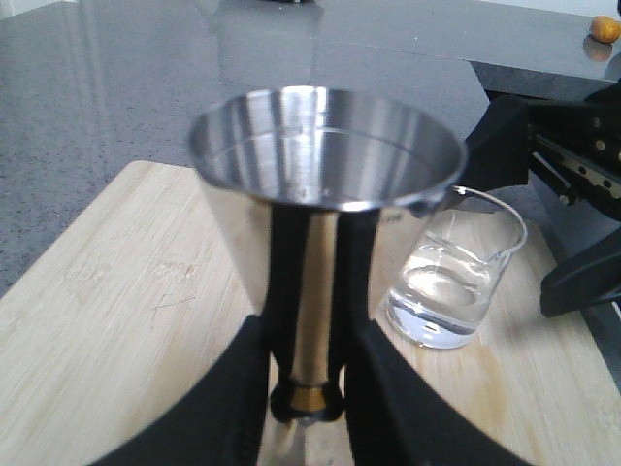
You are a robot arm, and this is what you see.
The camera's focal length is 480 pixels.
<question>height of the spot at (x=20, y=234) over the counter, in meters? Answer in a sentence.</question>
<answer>Its height is 0.000 m.</answer>
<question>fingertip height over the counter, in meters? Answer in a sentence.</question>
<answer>The tips are 0.094 m up.</answer>
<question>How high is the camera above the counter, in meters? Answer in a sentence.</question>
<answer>The camera is at 0.186 m.</answer>
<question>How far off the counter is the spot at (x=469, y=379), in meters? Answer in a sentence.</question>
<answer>It's 0.020 m up.</answer>
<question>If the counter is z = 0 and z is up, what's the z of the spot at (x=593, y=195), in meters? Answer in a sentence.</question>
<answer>Its height is 0.066 m.</answer>
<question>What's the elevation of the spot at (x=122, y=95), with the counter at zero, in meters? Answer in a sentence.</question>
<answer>Its height is 0.000 m.</answer>
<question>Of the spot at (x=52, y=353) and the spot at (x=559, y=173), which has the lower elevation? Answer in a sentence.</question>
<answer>The spot at (x=52, y=353) is lower.</answer>
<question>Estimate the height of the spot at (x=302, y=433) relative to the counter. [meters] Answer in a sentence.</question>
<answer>Its height is 0.048 m.</answer>
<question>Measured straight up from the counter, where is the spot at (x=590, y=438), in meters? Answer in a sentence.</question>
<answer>It's 0.020 m up.</answer>
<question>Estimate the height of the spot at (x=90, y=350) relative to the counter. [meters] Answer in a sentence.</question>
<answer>It's 0.019 m up.</answer>
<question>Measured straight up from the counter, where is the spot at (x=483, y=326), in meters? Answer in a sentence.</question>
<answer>It's 0.020 m up.</answer>
